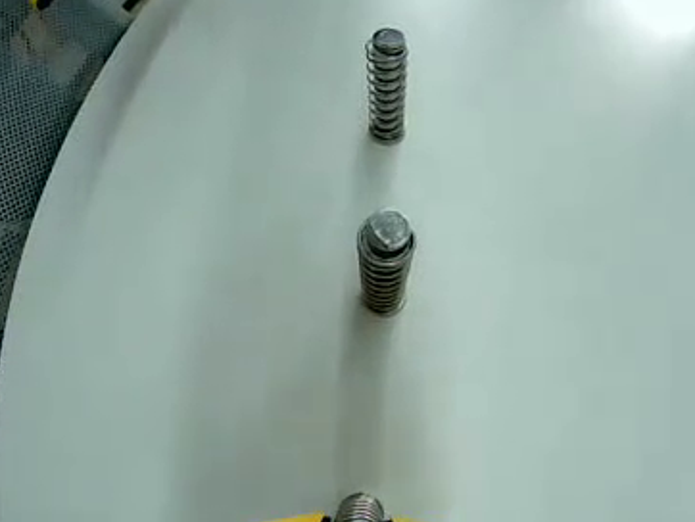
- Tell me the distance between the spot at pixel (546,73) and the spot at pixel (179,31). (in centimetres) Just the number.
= 23.6
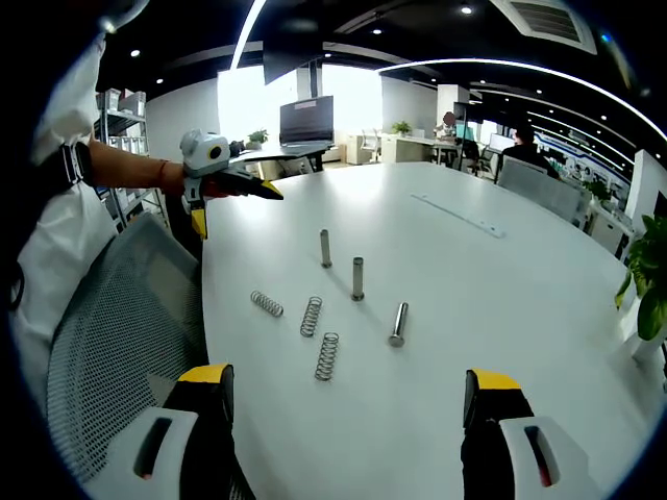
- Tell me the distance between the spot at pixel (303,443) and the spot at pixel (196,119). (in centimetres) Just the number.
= 436.7
